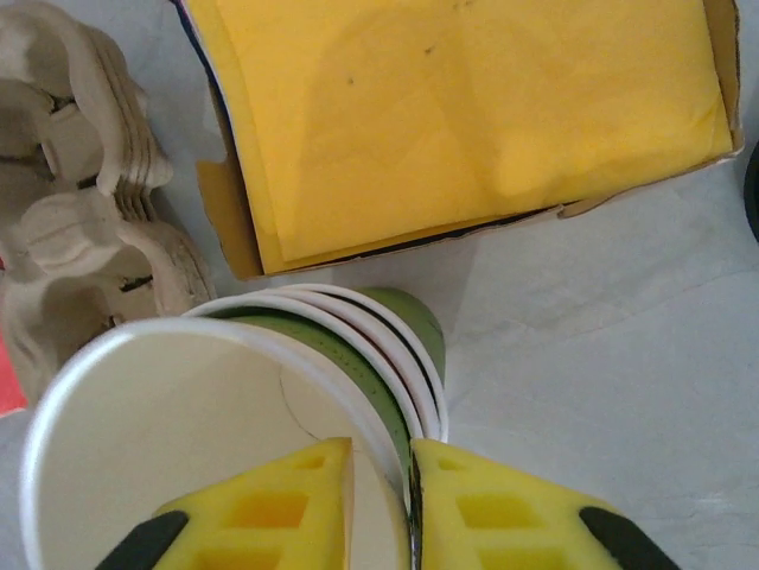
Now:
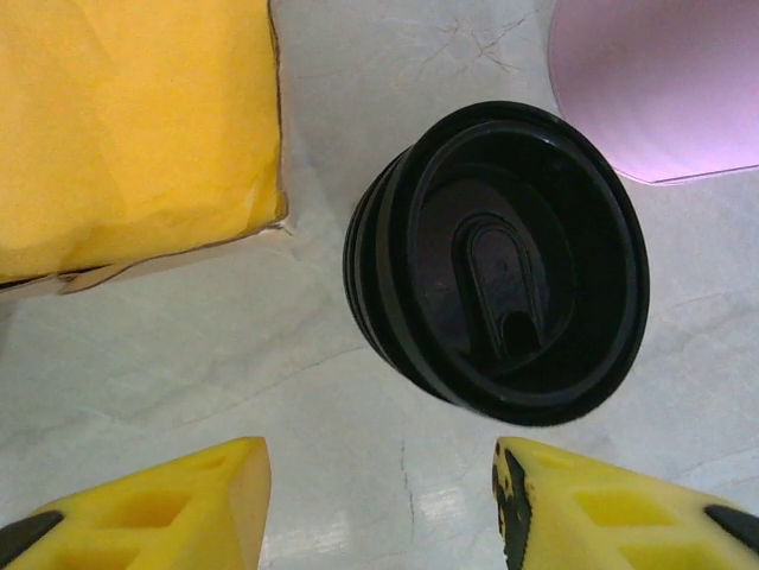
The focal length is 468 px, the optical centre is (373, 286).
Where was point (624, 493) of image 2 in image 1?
on the gripper
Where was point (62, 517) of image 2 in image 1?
on the gripper
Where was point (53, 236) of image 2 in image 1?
[543, 185]
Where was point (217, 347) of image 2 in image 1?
[610, 273]
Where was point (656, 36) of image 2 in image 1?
out of view
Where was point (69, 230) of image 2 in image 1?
[553, 180]
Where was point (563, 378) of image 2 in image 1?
out of view
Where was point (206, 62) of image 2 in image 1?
[653, 45]
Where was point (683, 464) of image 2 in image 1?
out of view
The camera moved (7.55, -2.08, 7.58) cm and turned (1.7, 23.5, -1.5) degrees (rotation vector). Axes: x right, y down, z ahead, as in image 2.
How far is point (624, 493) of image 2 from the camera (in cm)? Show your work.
In image 1: it moves with the camera, so can't triangulate
Estimated depth: about 7.0 cm
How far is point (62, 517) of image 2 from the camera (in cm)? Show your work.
In image 1: it moves with the camera, so can't triangulate
Estimated depth: about 6.3 cm
